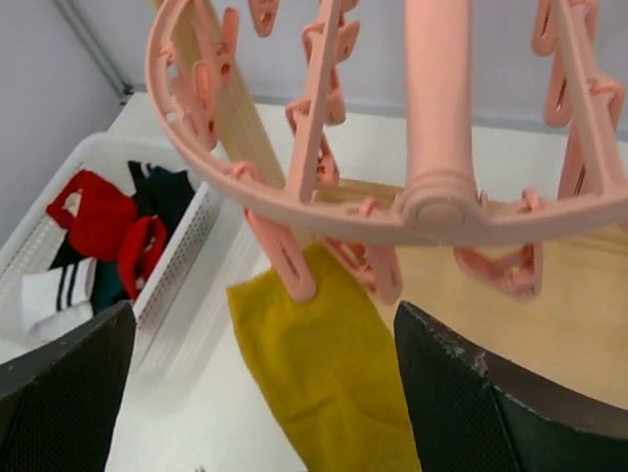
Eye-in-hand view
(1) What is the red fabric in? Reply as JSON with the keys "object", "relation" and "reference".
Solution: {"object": "red fabric", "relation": "in", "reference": "white basket"}
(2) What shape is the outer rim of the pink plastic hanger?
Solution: Curved, like a ring
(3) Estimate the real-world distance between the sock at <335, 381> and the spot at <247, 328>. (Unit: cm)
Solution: ~5.3 cm
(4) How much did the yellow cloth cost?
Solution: Can't tell from the photo
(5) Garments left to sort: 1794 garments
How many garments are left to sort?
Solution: 1794 garments
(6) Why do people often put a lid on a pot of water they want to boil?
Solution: The lid traps heat, so the water boils faster.
